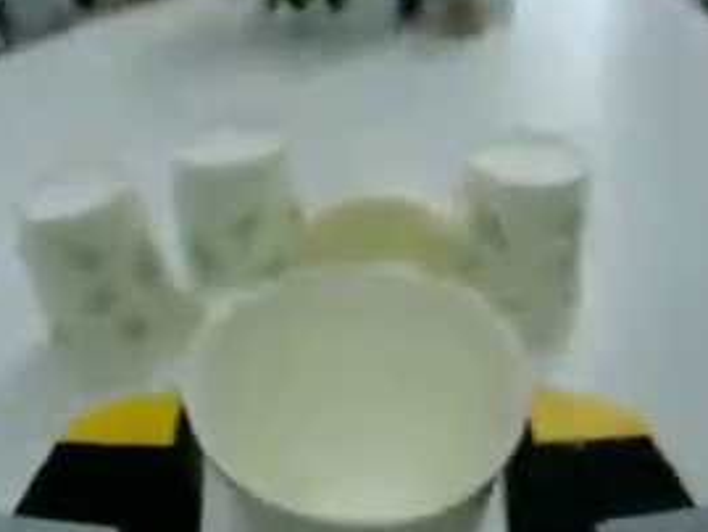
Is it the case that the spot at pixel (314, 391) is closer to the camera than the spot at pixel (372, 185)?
yes
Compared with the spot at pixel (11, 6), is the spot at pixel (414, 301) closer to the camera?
yes
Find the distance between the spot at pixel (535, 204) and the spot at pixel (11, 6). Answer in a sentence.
The spot at pixel (535, 204) and the spot at pixel (11, 6) are 263.3 cm apart.
